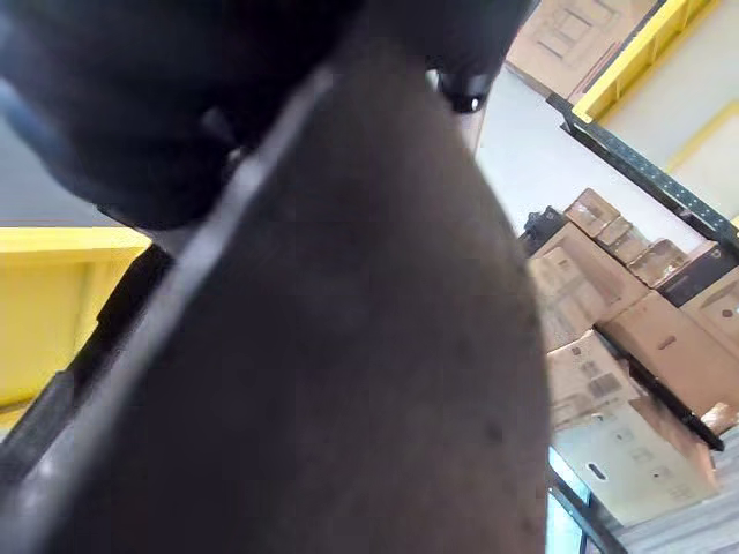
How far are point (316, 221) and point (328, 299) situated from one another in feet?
0.038

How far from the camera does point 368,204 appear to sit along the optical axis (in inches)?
2.24

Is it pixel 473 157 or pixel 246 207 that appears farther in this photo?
pixel 473 157

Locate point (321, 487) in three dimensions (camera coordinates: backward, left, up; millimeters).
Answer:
(-61, 5, -32)

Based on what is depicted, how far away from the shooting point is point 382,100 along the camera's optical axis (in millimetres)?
61

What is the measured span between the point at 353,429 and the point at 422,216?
39 millimetres

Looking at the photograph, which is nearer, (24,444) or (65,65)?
(65,65)

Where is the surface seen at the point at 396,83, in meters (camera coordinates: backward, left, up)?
(-0.064, -0.008, 0.037)

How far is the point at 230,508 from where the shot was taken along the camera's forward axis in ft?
0.174

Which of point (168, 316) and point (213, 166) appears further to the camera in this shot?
point (213, 166)

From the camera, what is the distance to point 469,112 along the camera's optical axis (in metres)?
0.075

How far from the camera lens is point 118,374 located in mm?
46

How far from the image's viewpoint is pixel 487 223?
3.44 inches

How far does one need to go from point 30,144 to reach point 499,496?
0.101 meters

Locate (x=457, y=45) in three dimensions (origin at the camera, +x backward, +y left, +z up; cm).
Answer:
(-6.8, -2.0, 4.6)

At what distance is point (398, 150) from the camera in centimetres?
6.2

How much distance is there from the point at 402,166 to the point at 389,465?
0.167 feet

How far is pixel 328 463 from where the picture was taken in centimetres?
6.3

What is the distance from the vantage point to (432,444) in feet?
0.202

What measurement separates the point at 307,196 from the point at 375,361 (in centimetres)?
2.8
